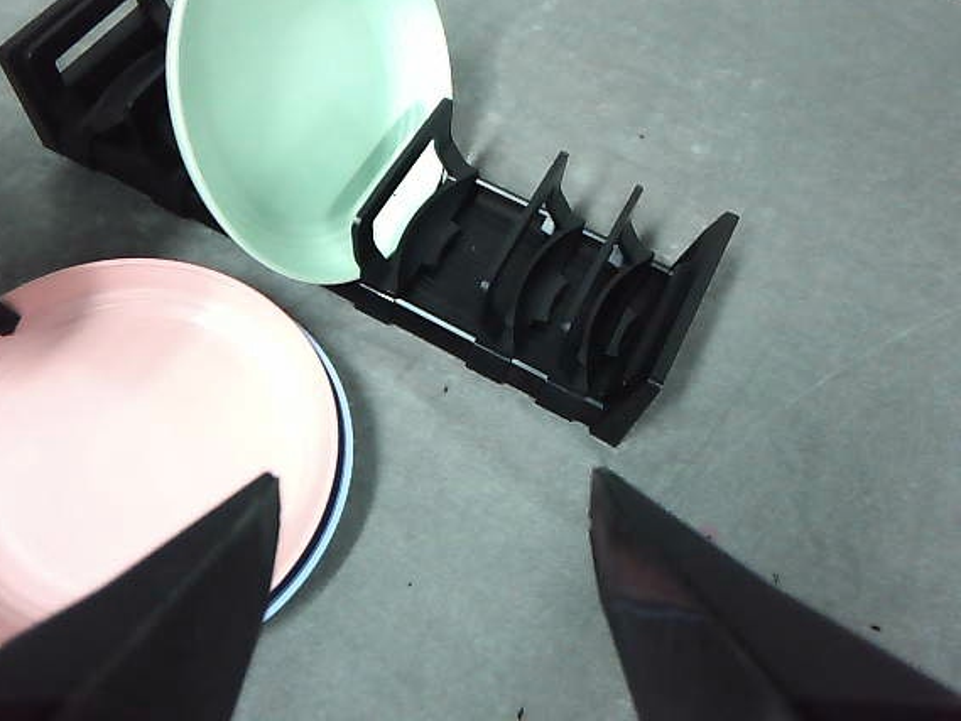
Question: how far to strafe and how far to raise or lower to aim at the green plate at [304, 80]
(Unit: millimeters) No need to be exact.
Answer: About 71 mm to the left and 40 mm up.

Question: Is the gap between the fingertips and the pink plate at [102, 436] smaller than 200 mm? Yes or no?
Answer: No.

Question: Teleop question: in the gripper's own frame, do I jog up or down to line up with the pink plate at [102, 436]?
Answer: In the end effector's frame, pointing straight at the pink plate at [102, 436] requires the gripper to move down.

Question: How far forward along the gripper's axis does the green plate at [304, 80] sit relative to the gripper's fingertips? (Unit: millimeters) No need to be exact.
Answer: About 334 mm, forward only.

